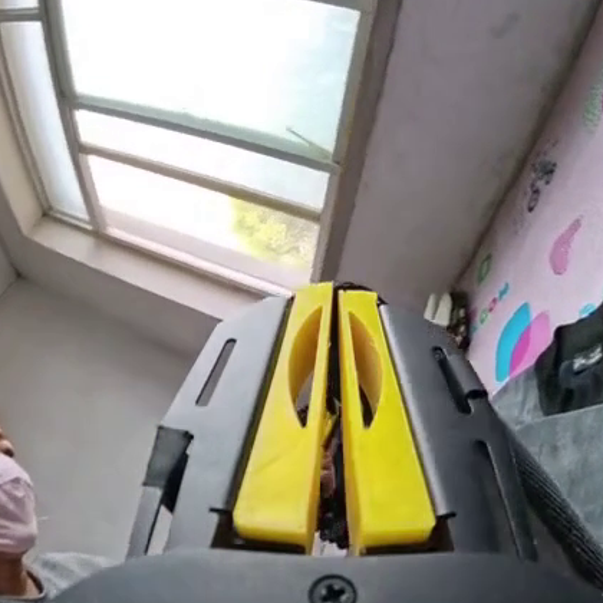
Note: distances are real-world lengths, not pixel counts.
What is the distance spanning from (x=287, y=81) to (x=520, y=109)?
73.5 centimetres

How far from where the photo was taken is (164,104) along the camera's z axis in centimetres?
144.0

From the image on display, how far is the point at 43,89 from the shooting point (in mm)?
1594

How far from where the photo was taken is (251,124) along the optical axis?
1.38 metres

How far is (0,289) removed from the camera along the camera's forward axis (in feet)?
7.99

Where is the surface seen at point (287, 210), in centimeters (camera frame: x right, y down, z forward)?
(-5.8, -36.9, 161.7)

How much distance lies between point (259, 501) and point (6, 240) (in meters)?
2.94

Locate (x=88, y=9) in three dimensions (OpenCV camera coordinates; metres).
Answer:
(-0.855, -1.108, 1.198)

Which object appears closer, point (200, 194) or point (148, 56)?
point (148, 56)

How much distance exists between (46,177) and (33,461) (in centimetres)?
160.0

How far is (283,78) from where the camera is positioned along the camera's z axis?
1202 millimetres

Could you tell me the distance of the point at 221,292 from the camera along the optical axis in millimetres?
2116

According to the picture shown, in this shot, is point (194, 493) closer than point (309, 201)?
Yes

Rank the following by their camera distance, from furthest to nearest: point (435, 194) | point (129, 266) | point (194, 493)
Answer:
point (129, 266), point (435, 194), point (194, 493)

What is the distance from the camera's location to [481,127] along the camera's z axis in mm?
937

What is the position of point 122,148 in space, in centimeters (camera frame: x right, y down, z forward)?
(-84.0, -69.5, 170.1)

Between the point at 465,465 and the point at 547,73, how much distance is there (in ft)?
3.47

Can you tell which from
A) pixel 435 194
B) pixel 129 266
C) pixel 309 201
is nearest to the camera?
pixel 435 194

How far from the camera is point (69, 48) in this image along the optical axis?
1.35 metres

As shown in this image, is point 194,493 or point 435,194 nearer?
point 194,493

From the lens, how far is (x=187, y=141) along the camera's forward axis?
1.55m

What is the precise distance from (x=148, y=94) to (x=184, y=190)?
1.567ft

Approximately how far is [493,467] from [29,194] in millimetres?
2672
